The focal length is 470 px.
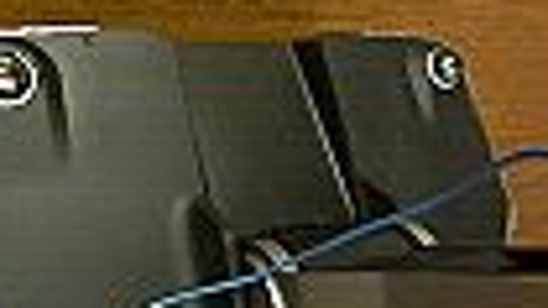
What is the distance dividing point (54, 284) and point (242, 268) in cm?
16.0

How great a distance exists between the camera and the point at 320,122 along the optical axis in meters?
0.60

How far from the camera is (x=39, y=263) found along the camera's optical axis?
376mm

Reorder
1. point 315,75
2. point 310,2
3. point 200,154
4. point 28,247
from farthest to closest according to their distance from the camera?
1. point 310,2
2. point 315,75
3. point 200,154
4. point 28,247

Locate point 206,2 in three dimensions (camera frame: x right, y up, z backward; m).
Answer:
(-0.115, 0.253, -0.803)

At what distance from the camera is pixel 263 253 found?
0.40 metres

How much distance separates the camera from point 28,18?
0.70 metres

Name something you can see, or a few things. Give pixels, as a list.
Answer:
- thin blue cable (399,216)

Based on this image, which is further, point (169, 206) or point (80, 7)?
point (80, 7)

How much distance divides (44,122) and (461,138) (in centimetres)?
51.9

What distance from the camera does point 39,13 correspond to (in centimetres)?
70.9

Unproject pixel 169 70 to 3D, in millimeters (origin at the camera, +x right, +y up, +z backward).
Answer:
(-109, 87, -490)

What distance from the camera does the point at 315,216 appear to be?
1.811 feet

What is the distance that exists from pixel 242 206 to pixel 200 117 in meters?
0.11

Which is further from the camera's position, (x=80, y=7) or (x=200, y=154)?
(x=80, y=7)

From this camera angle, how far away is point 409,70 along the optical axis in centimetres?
65.5

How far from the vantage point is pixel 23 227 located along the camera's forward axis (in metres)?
0.38

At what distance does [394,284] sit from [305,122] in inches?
12.12
